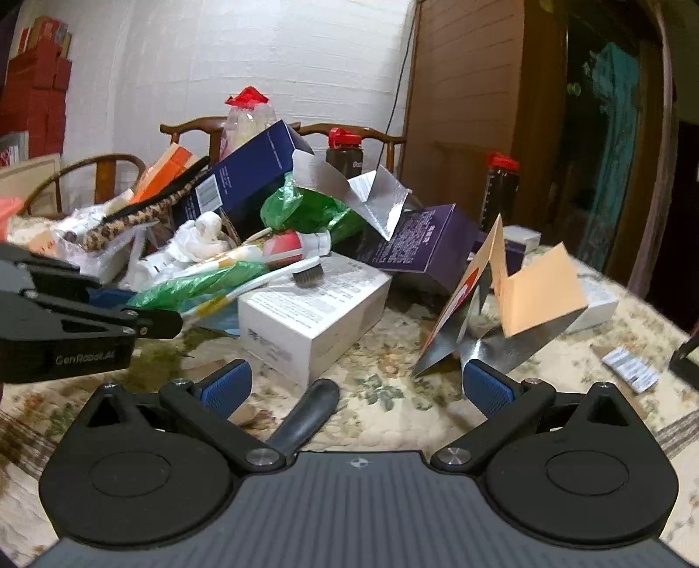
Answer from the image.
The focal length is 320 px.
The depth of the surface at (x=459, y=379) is 22.3cm.
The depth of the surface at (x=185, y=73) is 107.3cm.
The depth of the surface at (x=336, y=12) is 110.3cm.
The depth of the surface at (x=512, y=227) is 57.9cm.
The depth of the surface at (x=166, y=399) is 7.1cm.
